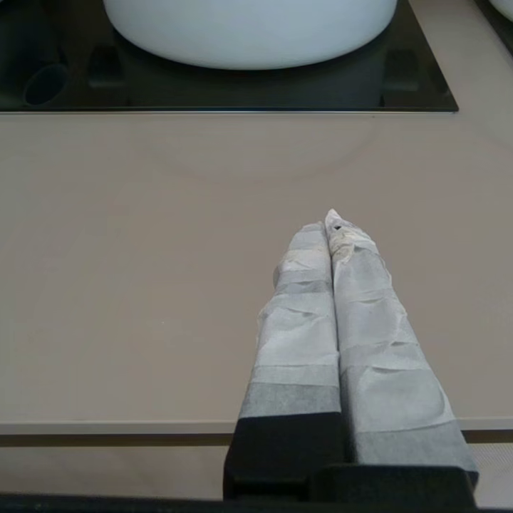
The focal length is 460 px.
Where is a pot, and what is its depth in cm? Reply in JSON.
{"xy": [230, 34], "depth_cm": 39.6}
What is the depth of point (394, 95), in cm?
40.8
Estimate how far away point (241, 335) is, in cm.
25.7
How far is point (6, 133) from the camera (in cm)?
37.4
